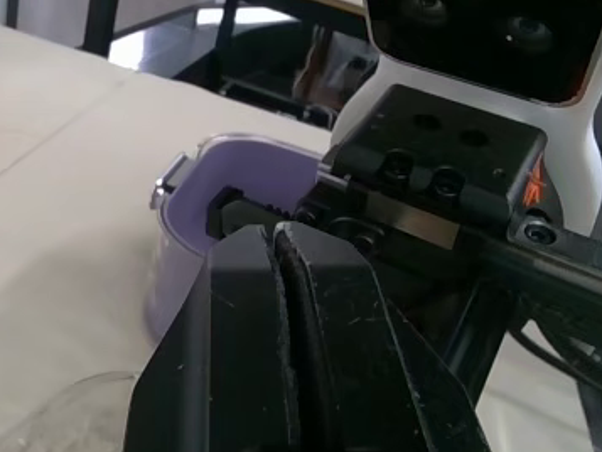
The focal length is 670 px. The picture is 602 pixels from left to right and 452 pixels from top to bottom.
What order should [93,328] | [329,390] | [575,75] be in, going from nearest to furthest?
[329,390] → [575,75] → [93,328]

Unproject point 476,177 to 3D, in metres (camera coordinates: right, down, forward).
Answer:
(0.034, -0.010, 0.137)

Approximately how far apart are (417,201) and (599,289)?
36 millimetres

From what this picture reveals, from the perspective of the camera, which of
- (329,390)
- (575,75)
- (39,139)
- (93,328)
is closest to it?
(329,390)

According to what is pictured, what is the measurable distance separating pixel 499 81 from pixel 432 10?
0.02m

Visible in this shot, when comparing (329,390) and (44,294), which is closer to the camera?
(329,390)

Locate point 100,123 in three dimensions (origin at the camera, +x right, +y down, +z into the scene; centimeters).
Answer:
(-16.5, -8.4, 53.0)

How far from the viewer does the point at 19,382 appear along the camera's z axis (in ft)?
0.96

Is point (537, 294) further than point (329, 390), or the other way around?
point (537, 294)

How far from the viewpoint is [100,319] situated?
13.46 inches

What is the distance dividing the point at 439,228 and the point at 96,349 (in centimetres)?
23.5

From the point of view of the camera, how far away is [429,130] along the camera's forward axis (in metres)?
0.15

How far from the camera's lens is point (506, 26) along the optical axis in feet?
0.39

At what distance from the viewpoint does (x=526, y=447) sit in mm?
364

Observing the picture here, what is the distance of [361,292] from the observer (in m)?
0.07

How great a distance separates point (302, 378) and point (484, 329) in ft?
0.25

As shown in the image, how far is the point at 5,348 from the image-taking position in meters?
0.31

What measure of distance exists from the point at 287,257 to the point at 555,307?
0.07 m

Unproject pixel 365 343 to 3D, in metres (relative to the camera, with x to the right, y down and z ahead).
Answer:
(0.006, 0.011, 0.066)

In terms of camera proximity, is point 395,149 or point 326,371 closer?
point 326,371

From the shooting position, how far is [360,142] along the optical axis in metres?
0.14

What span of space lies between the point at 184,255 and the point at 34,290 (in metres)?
0.10

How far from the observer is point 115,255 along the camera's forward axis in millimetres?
391
